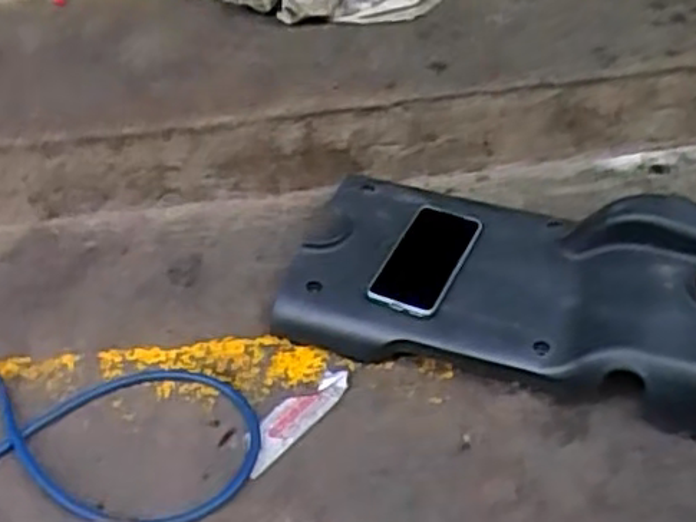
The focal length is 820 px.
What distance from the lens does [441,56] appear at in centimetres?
105.1

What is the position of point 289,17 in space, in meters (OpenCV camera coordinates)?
(-0.078, -0.324, 1.096)

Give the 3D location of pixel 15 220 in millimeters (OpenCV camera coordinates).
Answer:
(-416, -51, 1018)

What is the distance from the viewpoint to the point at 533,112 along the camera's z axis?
102.4cm

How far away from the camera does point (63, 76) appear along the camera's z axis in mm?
1045

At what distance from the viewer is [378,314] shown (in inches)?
34.29

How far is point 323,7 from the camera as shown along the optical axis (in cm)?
108.5

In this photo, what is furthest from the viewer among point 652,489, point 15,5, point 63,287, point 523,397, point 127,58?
point 15,5

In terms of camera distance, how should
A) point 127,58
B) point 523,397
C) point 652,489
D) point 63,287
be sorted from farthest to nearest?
point 127,58
point 63,287
point 523,397
point 652,489

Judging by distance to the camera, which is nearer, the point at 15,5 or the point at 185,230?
the point at 185,230

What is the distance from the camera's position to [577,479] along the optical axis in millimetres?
773

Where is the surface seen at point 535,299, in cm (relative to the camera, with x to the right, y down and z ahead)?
(19.4, 3.9, 85.9)

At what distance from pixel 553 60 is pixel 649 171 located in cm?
18.6

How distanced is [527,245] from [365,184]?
0.215 meters

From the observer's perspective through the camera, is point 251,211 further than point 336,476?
Yes

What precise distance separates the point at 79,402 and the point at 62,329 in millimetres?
110

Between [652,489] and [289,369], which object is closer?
[652,489]

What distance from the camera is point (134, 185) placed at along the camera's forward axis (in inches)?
40.80

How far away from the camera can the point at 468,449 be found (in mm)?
800

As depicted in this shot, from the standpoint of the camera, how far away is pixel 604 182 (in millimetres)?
1062

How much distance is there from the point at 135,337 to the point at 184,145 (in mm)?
242

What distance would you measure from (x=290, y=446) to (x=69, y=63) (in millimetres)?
597

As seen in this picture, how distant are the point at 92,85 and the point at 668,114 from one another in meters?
0.726
